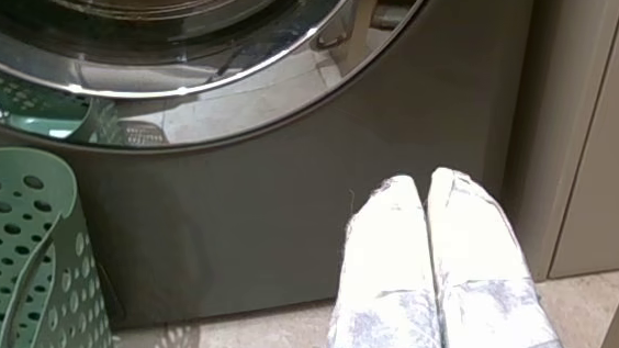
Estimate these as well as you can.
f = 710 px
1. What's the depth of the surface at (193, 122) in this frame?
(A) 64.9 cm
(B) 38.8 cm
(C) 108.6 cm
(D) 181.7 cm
A
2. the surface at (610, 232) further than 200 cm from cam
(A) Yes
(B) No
B
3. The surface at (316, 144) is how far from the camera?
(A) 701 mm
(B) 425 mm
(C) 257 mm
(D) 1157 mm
A
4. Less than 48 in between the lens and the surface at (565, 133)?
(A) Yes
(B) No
A
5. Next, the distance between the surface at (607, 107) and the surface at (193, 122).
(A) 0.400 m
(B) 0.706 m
A
